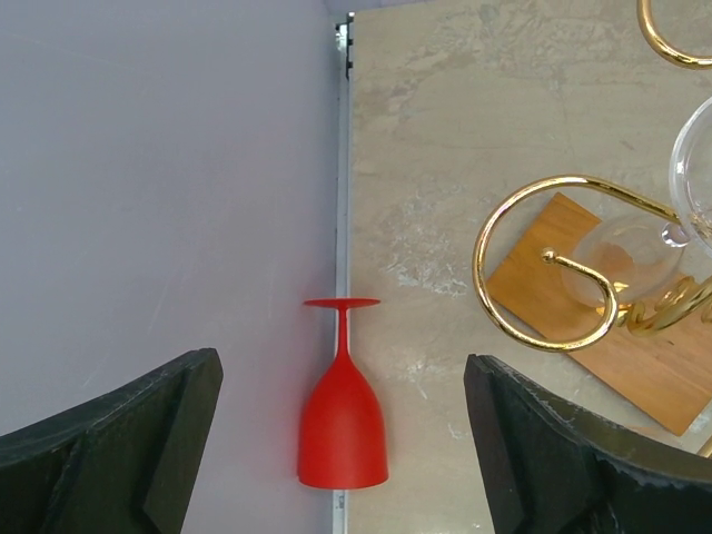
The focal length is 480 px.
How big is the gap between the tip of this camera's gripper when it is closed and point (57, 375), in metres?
0.126

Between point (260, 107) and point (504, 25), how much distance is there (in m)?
0.290

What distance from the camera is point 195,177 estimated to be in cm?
29.2

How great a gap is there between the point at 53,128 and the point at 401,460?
39.7cm

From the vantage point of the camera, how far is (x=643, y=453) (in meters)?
0.072

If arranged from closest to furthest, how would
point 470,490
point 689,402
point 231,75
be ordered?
point 231,75
point 689,402
point 470,490

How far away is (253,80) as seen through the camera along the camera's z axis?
368 mm

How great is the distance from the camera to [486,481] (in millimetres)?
121

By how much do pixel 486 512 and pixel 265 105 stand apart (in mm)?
411

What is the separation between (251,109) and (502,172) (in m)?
0.254

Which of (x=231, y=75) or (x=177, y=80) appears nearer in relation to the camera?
(x=177, y=80)

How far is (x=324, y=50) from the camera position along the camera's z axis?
522mm

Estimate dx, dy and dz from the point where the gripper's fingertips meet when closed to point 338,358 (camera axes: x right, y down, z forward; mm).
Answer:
(-11, 60, 298)

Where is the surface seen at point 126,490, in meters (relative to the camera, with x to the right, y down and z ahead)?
(-0.043, 0.042, 0.090)

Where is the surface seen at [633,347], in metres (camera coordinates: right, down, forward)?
(0.243, 0.071, 0.411)

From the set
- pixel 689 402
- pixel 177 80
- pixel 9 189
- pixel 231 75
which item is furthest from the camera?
pixel 689 402

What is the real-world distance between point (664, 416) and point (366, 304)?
0.276 meters

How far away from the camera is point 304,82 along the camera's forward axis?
47.0 cm

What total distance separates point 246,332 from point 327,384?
11.7 centimetres

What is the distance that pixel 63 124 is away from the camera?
0.659 ft

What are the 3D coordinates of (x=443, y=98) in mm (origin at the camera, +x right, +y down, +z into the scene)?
(92, -177, 502)

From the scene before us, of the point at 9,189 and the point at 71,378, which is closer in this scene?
the point at 9,189

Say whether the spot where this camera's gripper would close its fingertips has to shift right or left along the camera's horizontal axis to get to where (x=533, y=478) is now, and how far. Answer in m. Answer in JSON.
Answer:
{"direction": "right", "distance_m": 0.039}

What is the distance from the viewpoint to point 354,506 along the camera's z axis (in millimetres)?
466

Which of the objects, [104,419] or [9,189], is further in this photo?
[9,189]

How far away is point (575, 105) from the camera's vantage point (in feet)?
1.541

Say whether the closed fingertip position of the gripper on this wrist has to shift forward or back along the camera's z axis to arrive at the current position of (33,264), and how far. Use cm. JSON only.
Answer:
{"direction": "forward", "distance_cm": 3.7}
